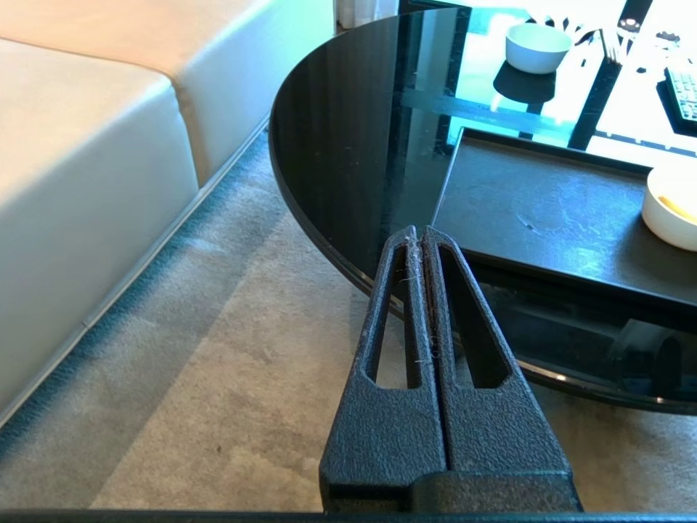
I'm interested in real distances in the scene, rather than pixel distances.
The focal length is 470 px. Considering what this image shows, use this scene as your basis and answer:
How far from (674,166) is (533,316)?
0.291 m

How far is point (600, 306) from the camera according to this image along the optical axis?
0.472 metres

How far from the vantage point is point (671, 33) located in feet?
3.191

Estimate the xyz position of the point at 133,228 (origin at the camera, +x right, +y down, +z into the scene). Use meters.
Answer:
(-0.377, -0.057, 0.862)

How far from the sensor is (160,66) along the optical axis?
87.8 centimetres

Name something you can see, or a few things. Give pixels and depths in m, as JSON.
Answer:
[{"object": "carpet", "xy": [241, 378], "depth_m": 0.899}]

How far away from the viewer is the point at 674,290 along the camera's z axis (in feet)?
1.572

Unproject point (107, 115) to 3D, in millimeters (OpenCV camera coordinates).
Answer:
(-368, -223, 754)

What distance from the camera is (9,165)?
64.7cm

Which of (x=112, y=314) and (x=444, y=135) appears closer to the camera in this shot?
(x=444, y=135)

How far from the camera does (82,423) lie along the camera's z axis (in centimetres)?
84.4

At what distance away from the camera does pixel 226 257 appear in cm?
110.9

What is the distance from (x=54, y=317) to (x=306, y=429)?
43.1cm

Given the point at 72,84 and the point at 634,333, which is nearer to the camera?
the point at 634,333

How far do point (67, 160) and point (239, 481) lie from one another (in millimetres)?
546

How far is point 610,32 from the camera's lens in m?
0.974

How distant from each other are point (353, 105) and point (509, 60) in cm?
33.8

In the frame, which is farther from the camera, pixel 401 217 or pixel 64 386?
pixel 64 386
